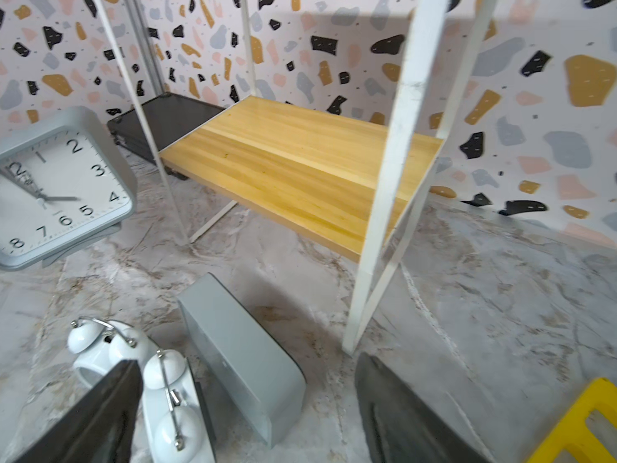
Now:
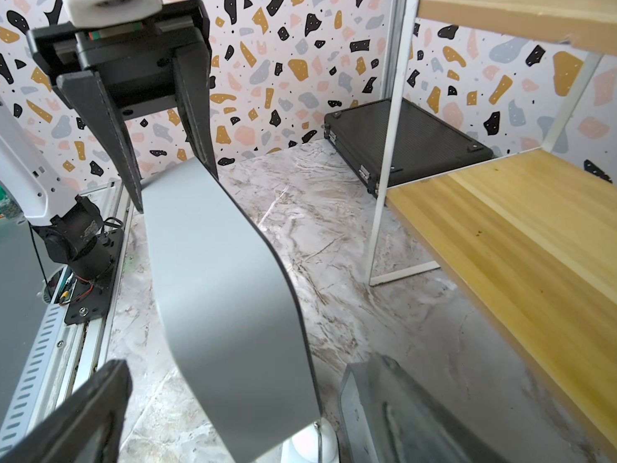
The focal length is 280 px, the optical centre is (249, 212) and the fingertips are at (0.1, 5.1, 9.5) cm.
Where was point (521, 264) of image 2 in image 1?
[252, 162]
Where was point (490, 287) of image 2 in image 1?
[239, 183]
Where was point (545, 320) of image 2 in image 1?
[268, 185]
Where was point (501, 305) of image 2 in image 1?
[246, 190]
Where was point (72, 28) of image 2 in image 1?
out of view
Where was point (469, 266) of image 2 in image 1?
[225, 177]
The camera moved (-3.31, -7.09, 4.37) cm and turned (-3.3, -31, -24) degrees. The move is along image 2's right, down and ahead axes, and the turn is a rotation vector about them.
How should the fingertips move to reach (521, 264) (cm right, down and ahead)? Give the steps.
In image 1: (252, 162)
Lens distortion: small, but non-square pixels can throw off triangulation
Depth by eye ≈ 23.1 cm
Right of the camera ≈ 22.5 cm
Down from the camera ≈ 4.1 cm
Offset = (right, down, depth) - fingertips = (22.5, 4.1, 23.1) - (0.1, 5.1, 9.5) = (22.4, -1.0, 13.6) cm
Would the fingertips close on that exact spot? no
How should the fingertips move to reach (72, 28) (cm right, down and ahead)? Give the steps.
In image 1: out of view, so can't triangulate
Depth by eye ≈ 14.9 cm
Right of the camera ≈ -9.4 cm
Down from the camera ≈ -9.1 cm
Offset = (right, down, depth) - fingertips = (-9.4, -9.1, 14.9) - (0.1, 5.1, 9.5) = (-9.5, -14.2, 5.4) cm
Would the fingertips close on that exact spot? no
